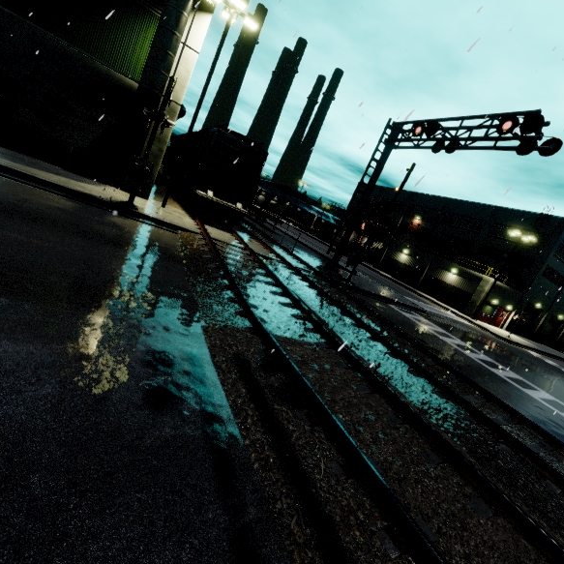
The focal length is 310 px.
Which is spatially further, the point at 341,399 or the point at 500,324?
the point at 500,324

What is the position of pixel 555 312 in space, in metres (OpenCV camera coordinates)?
(38.26, 4.32, 42.29)

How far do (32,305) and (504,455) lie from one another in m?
8.37

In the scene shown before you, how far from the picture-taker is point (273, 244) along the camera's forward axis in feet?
68.9

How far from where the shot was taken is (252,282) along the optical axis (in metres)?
10.0

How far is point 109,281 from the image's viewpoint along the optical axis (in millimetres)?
6246

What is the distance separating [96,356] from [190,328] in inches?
72.8

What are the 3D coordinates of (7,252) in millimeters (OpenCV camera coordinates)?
(-4886, -539, 5647)

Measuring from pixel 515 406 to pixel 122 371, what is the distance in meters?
11.4

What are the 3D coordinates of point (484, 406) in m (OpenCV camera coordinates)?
(5.24, 3.23, 7.98)

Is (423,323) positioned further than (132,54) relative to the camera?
Yes

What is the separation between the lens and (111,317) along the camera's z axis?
5.06m

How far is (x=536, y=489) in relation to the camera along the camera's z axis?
5.18m

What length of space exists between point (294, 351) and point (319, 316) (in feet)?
12.3

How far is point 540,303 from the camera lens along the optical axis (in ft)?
128

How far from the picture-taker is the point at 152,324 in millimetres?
5373

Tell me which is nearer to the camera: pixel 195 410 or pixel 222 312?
pixel 195 410

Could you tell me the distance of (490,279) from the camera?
32930 millimetres

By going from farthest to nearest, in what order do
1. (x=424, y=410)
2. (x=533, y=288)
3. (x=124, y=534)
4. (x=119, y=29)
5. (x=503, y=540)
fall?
(x=533, y=288)
(x=119, y=29)
(x=424, y=410)
(x=503, y=540)
(x=124, y=534)

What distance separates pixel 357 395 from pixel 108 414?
4087mm

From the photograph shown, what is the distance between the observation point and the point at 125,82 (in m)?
14.0

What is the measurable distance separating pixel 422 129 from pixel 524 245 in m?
34.5

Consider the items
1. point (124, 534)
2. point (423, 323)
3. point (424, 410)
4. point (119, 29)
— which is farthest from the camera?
point (423, 323)
